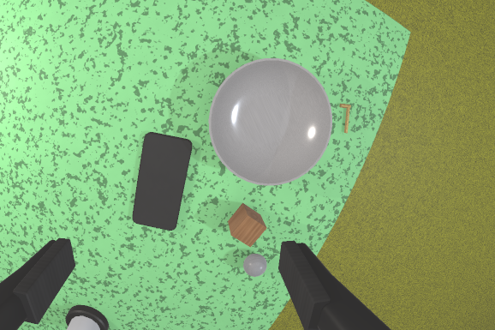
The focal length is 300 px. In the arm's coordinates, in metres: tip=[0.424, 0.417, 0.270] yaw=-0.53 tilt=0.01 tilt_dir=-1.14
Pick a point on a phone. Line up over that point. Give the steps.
Phone: at (161, 180)
Going straight down, the gripper lands at: (190, 131)
Offset right in the picture ~ -0.045 m
Offset up in the picture ~ -0.073 m
Picture right, in the arm's axes = (cos(yaw), sin(yaw)) = (cos(-0.53), sin(-0.53)) = (0.863, -0.506)
Picture up, in the arm's axes = (-sin(yaw), cos(yaw)) = (0.506, 0.863)
Move = offset right * picture right + offset up * picture up = -0.045 * (0.863, -0.506) + (-0.073) * (0.506, 0.863) = (-0.076, -0.040) m
Target = tip + move = (0.424, 0.417) + (-0.076, -0.040) = (0.348, 0.377) m
Distance to move = sqrt((-0.076)**2 + (-0.040)**2) = 0.086 m
Lined up before moving (within 0.02 m)? 0.086 >= 0.02, so no
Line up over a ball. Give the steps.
Ball: at (254, 265)
Going straight down, the gripper lands at: (190, 131)
Offset right in the picture ~ 0.100 m
Offset up in the picture ~ -0.210 m
Picture right, in the arm's axes = (cos(yaw), sin(yaw)) = (cos(-0.53), sin(-0.53)) = (0.863, -0.506)
Picture up, in the arm's axes = (-sin(yaw), cos(yaw)) = (0.506, 0.863)
Move = offset right * picture right + offset up * picture up = 0.100 * (0.863, -0.506) + (-0.210) * (0.506, 0.863) = (-0.020, -0.232) m
Target = tip + move = (0.424, 0.417) + (-0.020, -0.232) = (0.404, 0.185) m
Distance to move = sqrt((-0.020)**2 + (-0.232)**2) = 0.233 m
Lined up before moving (within 0.02 m)? 0.233 >= 0.02, so no
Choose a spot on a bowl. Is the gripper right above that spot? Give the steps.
Bowl: at (270, 122)
Going straight down, the gripper lands at: (190, 131)
Offset right in the picture ~ 0.119 m
Offset up in the picture ~ 0.015 m
Picture right, in the arm's axes = (cos(yaw), sin(yaw)) = (cos(-0.53), sin(-0.53)) = (0.863, -0.506)
Picture up, in the arm's axes = (-sin(yaw), cos(yaw)) = (0.506, 0.863)
Move = offset right * picture right + offset up * picture up = 0.119 * (0.863, -0.506) + 0.015 * (0.506, 0.863) = (0.110, -0.047) m
Target = tip + move = (0.424, 0.417) + (0.110, -0.047) = (0.534, 0.370) m
Distance to move = sqrt(0.110**2 + (-0.047)**2) = 0.120 m
Lined up (within 0.02 m)? 0.120 >= 0.02, so no
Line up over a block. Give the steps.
Block: at (247, 225)
Going straight down, the gripper lands at: (190, 131)
Offset right in the picture ~ 0.081 m
Offset up in the picture ~ -0.130 m
Picture right, in the arm's axes = (cos(yaw), sin(yaw)) = (cos(-0.53), sin(-0.53)) = (0.863, -0.506)
Picture up, in the arm's axes = (-sin(yaw), cos(yaw)) = (0.506, 0.863)
Move = offset right * picture right + offset up * picture up = 0.081 * (0.863, -0.506) + (-0.130) * (0.506, 0.863) = (0.004, -0.153) m
Target = tip + move = (0.424, 0.417) + (0.004, -0.153) = (0.428, 0.264) m
Distance to move = sqrt(0.004**2 + (-0.153)**2) = 0.153 m
Lined up before moving (within 0.02 m)? 0.153 >= 0.02, so no
